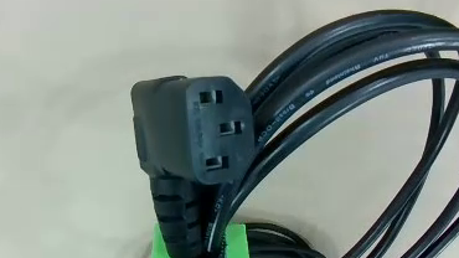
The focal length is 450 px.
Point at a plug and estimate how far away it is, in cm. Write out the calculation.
Location: (194, 123)
Edge pixels: (193, 78), (193, 181)
Size in pixels = 181 - 78 = 103 px
Actual size ~ 2.2 cm
Distance = focal length * actual size / size in pixels = 450 * 2.2 / 103 = 9.6 cm
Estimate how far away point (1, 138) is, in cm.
26.3
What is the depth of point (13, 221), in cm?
29.5
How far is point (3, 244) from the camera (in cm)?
30.5
